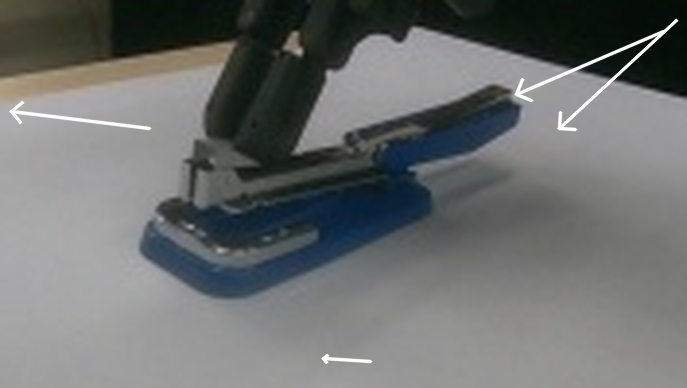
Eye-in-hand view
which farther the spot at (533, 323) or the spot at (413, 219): The spot at (413, 219)
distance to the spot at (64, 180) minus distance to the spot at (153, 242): 59 millimeters
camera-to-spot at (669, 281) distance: 359 millimeters
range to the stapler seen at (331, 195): 350 millimeters
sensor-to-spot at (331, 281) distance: 319 millimeters
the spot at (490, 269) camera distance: 347 millimeters
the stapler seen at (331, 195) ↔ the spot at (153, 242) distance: 79 millimeters
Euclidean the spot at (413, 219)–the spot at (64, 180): 157 millimeters
